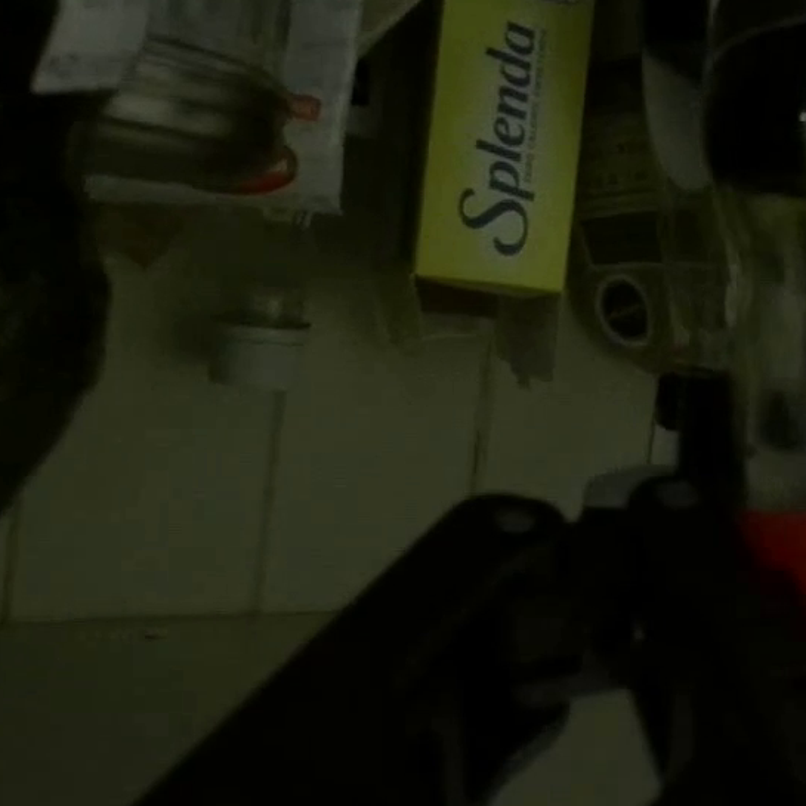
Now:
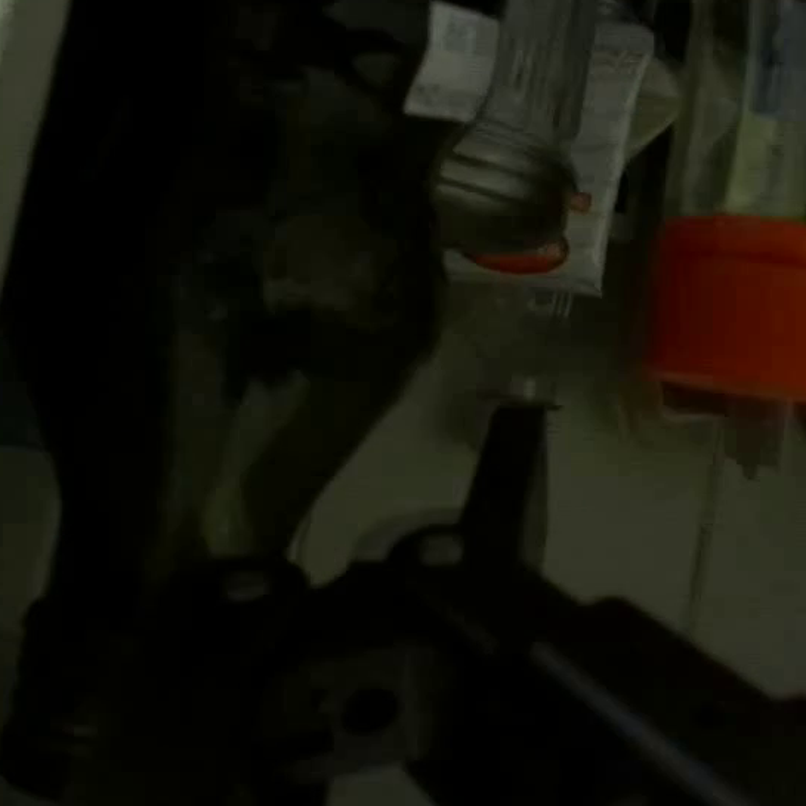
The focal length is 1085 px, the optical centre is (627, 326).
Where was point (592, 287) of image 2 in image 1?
[328, 205]
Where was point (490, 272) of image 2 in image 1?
[207, 194]
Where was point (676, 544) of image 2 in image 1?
[450, 455]
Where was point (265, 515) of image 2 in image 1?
out of view
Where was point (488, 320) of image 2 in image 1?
[217, 232]
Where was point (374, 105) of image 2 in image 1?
out of view
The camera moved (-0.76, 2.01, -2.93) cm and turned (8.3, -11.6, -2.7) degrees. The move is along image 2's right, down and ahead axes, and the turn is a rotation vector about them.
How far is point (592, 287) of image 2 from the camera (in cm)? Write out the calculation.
Same point in image 1: (328, 205)
Lens distortion: small
Corrected for the turn = (328, 205) rotated by (-8.3, 11.6, 2.7) degrees = (558, 356)
Shift in y = 356 − 287 = 69 px
Pixels from centre = 356 − 326 = 30 px
Depth = (focal length × move down − pixels from centre × move ahead) / shift = (1085 × 2.01 − 30 × (-2.93)) / 69 = (2180.85 − (-87.9)) / 69 = 2268.75 / 69 = 32.9 cm
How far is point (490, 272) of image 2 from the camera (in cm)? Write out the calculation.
Same point in image 1: (207, 194)
Lens distortion: small
Corrected for the turn = (207, 194) rotated by (-8.3, 11.6, 2.7) degrees = (449, 342)
Shift in y = 342 − 272 = 70 px
Pixels from centre = 342 − 326 = 16 px
Depth = (focal length × move down − pixels from centre × move ahead) / shift = (1085 × 2.01 − 16 × (-2.93)) / 70 = (2180.85 − (-46.88)) / 70 = 2227.73 / 70 = 31.8 cm
